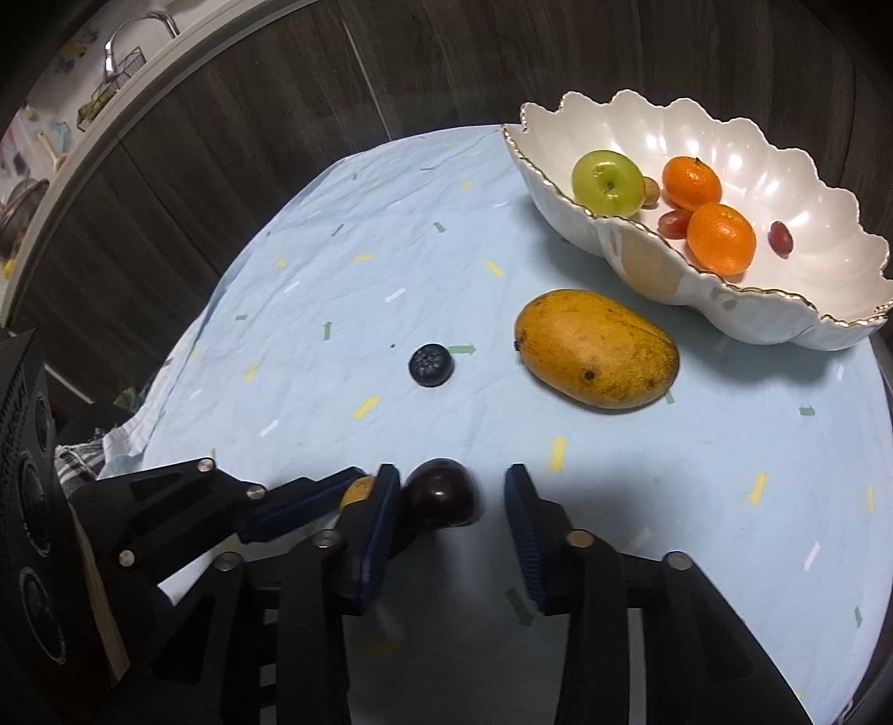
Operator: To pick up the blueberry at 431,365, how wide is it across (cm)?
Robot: 2.2 centimeters
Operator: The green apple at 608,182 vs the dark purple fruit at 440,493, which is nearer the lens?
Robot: the dark purple fruit
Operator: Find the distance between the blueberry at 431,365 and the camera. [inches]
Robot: 6.4 inches
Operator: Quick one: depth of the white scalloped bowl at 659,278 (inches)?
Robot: 4.4 inches
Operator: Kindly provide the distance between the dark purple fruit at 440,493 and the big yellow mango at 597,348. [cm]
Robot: 7.9 centimeters
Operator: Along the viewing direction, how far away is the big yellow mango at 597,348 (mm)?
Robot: 123 millimeters
